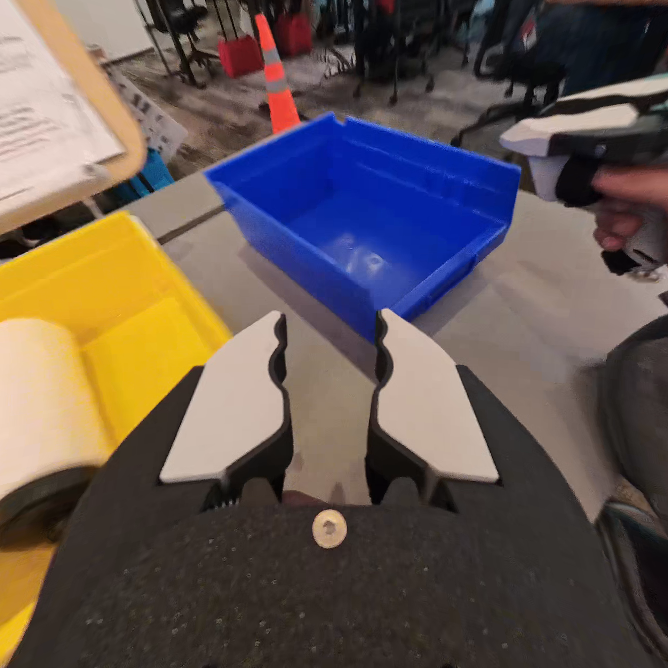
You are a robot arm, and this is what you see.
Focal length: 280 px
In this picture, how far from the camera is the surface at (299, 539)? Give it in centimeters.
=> 4.8 cm
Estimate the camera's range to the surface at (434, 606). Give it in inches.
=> 1.6 in
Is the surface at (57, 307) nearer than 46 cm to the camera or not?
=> yes
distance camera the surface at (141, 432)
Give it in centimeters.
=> 7.0 cm
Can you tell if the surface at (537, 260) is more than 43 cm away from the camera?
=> no
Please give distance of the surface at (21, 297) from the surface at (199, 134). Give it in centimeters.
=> 292.2 cm
